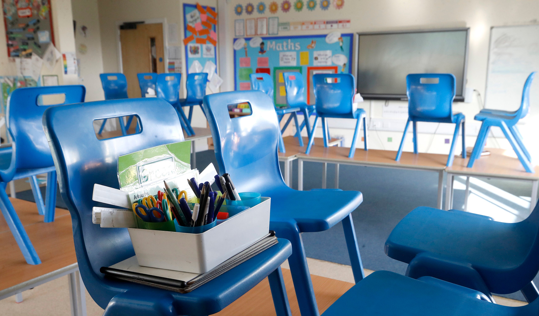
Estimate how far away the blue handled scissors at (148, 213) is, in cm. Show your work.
Edges: (134, 210), (164, 216)
Actual size parallel to the image plane ~ 5.5 cm
Size in the image = sqrt((164 - 134)**2 + (216 - 210)**2) = 31 px
Focal length ~ 410 px
Distance = focal length * actual size / size in the image = 410 * 5.5 / 31 = 72.7 cm
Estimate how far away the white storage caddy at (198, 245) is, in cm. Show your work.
Edges: (136, 256), (269, 225)
Actual size parallel to the image plane ~ 23.7 cm
Size in the image = sqrt((269 - 136)**2 + (256 - 225)**2) = 137 px
Distance = focal length * actual size / size in the image = 410 * 23.7 / 137 = 70.9 cm
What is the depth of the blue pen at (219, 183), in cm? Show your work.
Edges: (216, 174), (222, 194)
Actual size parallel to the image plane ~ 4.3 cm
Size in the image = sqrt((222 - 216)**2 + (194 - 174)**2) = 21 px
Distance = focal length * actual size / size in the image = 410 * 4.3 / 21 = 84.0 cm
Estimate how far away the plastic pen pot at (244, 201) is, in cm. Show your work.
Edges: (226, 199), (260, 202)
Actual size parallel to the image plane ~ 7.2 cm
Size in the image = sqrt((260 - 226)**2 + (202 - 199)**2) = 34 px
Distance = focal length * actual size / size in the image = 410 * 7.2 / 34 = 86.8 cm
